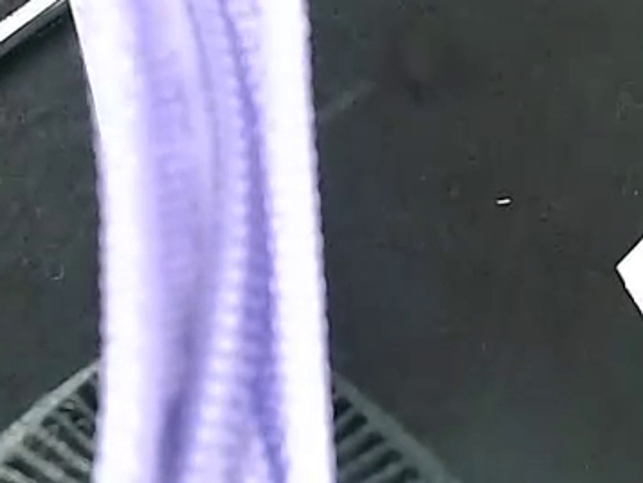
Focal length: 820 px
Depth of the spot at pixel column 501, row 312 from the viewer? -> The distance between the lens and the spot at pixel column 501, row 312 is 26.6 centimeters.
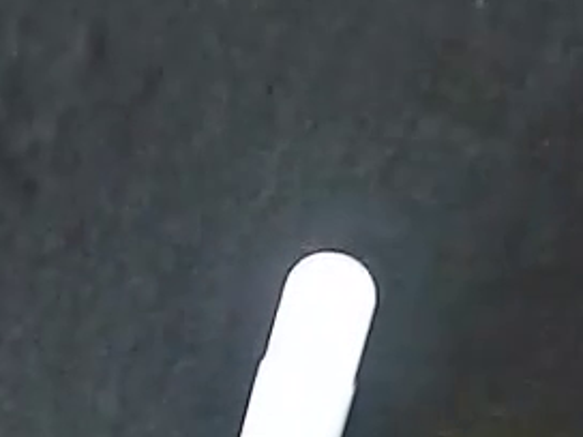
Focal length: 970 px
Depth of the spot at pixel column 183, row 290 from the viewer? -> The distance between the lens and the spot at pixel column 183, row 290 is 12.3 centimeters.
